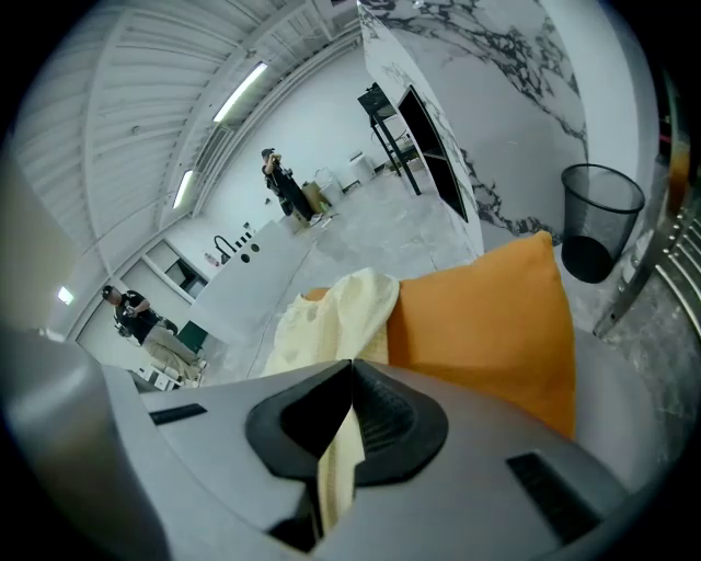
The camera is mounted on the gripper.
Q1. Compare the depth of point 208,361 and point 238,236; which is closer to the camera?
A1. point 208,361

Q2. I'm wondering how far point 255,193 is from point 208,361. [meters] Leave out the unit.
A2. 3.93

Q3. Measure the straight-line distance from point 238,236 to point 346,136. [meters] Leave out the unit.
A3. 4.30

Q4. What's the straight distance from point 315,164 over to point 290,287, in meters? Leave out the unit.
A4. 3.14

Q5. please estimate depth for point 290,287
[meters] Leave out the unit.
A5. 1.47

